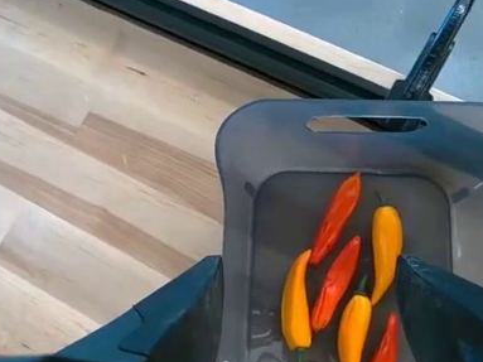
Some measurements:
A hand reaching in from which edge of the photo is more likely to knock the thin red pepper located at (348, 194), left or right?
right

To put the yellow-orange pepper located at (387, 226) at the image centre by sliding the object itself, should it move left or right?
left

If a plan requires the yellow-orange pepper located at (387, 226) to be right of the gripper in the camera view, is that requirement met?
yes

